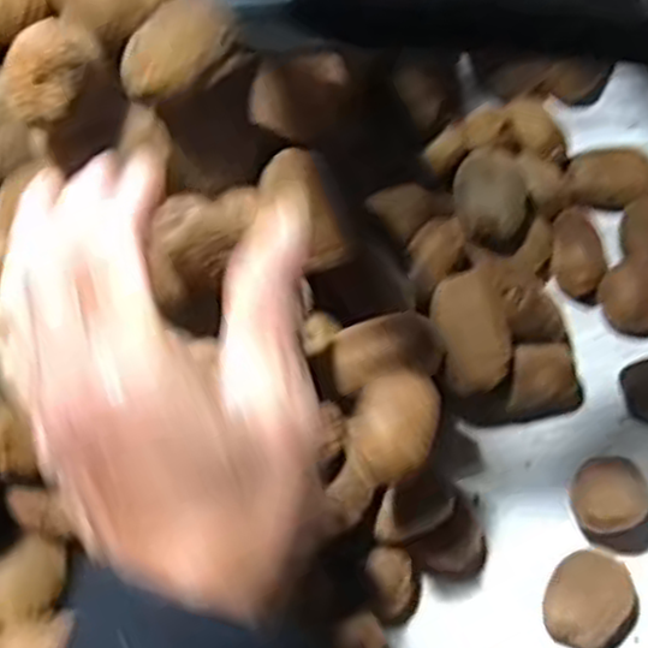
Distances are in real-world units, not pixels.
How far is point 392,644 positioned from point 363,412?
7.53 inches

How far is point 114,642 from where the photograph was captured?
0.823 feet

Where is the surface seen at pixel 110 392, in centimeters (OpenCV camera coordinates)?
(-6.0, 1.9, 24.5)

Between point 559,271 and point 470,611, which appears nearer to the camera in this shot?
point 470,611

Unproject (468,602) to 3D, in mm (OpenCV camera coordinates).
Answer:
(95, 183, 577)

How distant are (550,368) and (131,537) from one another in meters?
0.40

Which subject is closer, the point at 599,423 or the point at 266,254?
the point at 266,254

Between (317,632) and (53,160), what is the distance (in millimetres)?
305

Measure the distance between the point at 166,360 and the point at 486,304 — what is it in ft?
1.22

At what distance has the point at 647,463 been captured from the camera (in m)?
0.62

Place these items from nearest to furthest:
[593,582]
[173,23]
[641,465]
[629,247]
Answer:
[173,23], [593,582], [641,465], [629,247]

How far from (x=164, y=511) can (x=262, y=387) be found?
0.05m

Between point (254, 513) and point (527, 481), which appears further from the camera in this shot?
point (527, 481)

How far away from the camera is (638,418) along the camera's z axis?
0.64m

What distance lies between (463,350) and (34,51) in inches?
12.59

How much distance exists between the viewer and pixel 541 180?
67.8 centimetres

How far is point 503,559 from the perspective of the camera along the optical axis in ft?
1.94

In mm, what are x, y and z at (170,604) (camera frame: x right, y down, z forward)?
(-45, 81, 253)

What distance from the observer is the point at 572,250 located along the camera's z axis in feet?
2.14

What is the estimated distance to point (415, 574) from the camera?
1.870 feet

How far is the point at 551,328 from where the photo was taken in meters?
0.61

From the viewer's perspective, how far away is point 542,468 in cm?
61.9

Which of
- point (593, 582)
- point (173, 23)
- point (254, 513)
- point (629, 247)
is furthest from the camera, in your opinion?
point (629, 247)
